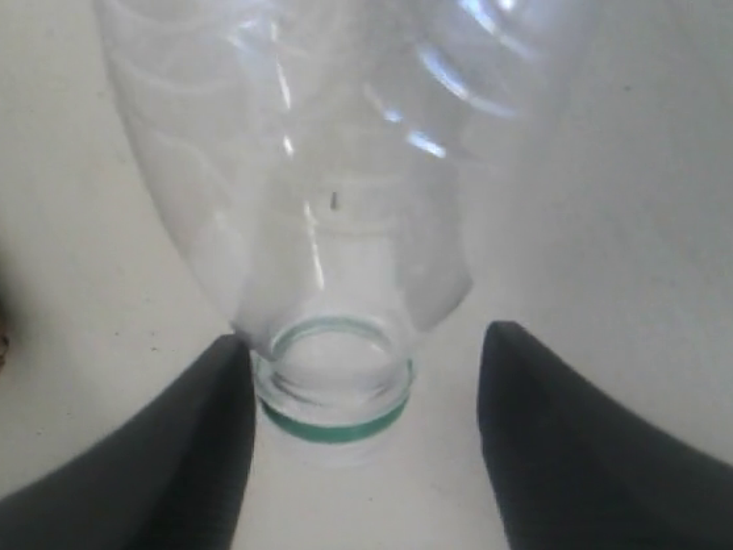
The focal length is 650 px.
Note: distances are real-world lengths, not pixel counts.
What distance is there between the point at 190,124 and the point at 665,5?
106 mm

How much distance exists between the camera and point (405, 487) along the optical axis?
182 millimetres

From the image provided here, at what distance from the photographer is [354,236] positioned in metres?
0.148

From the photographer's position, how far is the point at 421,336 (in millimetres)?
153

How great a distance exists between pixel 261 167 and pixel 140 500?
93 mm

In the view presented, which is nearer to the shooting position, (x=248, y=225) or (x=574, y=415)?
(x=574, y=415)

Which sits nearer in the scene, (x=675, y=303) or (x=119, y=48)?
(x=675, y=303)

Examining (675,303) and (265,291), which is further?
(265,291)

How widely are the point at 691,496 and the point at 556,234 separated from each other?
0.061 meters

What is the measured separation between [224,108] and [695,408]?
0.118 m

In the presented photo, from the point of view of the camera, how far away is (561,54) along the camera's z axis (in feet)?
0.354

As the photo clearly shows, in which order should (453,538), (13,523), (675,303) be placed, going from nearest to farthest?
(13,523) < (675,303) < (453,538)

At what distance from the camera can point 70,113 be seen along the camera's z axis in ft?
0.579

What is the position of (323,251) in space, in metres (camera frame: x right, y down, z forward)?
(-0.010, -0.006, 0.155)

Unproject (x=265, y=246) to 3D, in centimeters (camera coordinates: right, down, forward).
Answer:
(-2.6, -0.7, 16.4)

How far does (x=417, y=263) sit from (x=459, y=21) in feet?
0.170

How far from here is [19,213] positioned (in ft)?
0.697

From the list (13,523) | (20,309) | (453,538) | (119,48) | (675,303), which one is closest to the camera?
(13,523)

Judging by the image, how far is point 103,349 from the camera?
0.227 metres

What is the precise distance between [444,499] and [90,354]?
136 millimetres

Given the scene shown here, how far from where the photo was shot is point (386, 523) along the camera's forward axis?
194mm

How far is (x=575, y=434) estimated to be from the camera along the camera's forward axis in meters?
0.087

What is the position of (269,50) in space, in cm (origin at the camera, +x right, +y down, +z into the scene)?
(-2.1, -4.8, 13.6)
